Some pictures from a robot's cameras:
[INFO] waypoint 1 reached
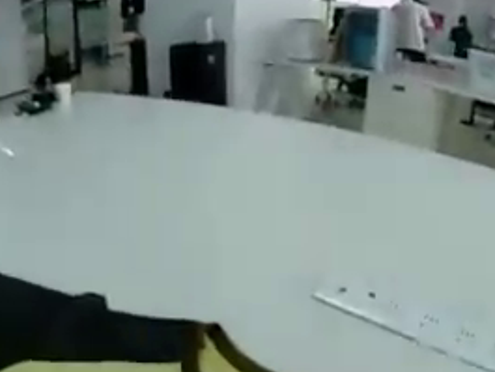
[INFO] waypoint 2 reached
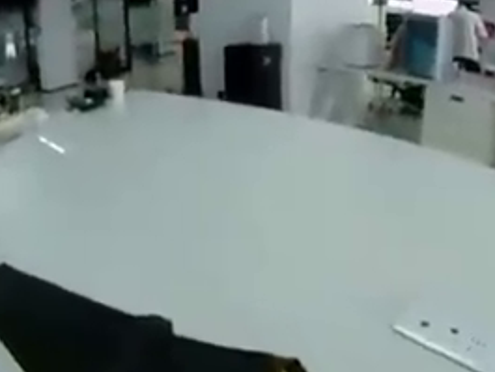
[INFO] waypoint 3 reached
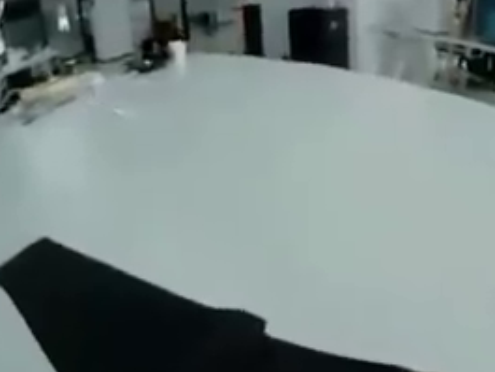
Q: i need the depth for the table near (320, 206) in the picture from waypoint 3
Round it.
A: 44 centimetres
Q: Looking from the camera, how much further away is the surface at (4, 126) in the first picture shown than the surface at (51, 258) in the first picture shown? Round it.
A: 81 centimetres
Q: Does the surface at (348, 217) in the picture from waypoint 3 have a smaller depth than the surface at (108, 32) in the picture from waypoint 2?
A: yes
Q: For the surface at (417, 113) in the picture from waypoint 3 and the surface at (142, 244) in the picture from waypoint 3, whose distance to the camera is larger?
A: the surface at (417, 113) in the picture from waypoint 3
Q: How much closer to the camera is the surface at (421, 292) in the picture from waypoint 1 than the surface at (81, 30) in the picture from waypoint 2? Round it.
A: 522 centimetres
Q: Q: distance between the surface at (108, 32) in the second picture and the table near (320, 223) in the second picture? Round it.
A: 636 centimetres
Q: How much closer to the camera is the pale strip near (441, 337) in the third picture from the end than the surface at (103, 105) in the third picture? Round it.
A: 69 centimetres
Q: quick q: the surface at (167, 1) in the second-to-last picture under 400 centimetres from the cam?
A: no
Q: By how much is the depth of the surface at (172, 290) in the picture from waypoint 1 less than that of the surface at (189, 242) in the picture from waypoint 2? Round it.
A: 11 centimetres
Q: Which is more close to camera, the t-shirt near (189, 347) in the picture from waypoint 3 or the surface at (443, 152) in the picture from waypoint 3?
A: the t-shirt near (189, 347) in the picture from waypoint 3
